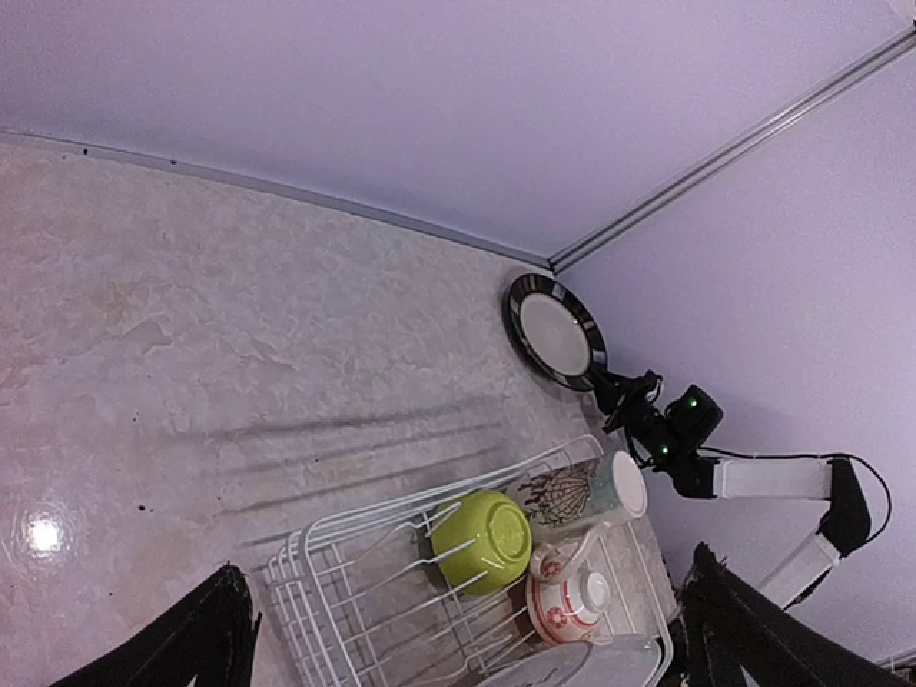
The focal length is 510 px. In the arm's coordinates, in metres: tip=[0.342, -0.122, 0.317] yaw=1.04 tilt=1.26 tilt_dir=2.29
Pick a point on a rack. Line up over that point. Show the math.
Rack: at (367, 608)
Where the gripper would land: (157, 626)
Error right in the image: about 0.177 m
Error up in the image: about 0.050 m
Image right, in the arm's axes = (cos(yaw), sin(yaw)) = (cos(1.04), sin(1.04)) = (0.506, 0.862)
Image up, in the arm's axes = (-sin(yaw), cos(yaw)) = (-0.862, 0.506)
Move = error right * image right + error up * image up = 0.177 * (0.506, 0.862) + 0.050 * (-0.862, 0.506) = (0.046, 0.178) m
Goal = tip + move = (0.342, -0.122) + (0.046, 0.178) = (0.388, 0.056) m
Length of the move = sqrt(0.046^2 + 0.178^2) = 0.184 m
Lined up to begin with (within 0.02 m)? 0.184 >= 0.02, so no
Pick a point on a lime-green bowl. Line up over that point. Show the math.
Lime-green bowl: at (488, 518)
Where the gripper would land: (157, 626)
Error right in the image: about 0.258 m
Error up in the image: about 0.136 m
Image right, in the arm's axes = (cos(yaw), sin(yaw)) = (cos(1.04), sin(1.04)) = (0.506, 0.862)
Image up, in the arm's axes = (-sin(yaw), cos(yaw)) = (-0.862, 0.506)
Move = error right * image right + error up * image up = 0.258 * (0.506, 0.862) + 0.136 * (-0.862, 0.506) = (0.013, 0.291) m
Goal = tip + move = (0.342, -0.122) + (0.013, 0.291) = (0.355, 0.169) m
Length of the move = sqrt(0.013^2 + 0.291^2) = 0.291 m
Lined up to begin with (within 0.02 m)? 0.291 >= 0.02, so no
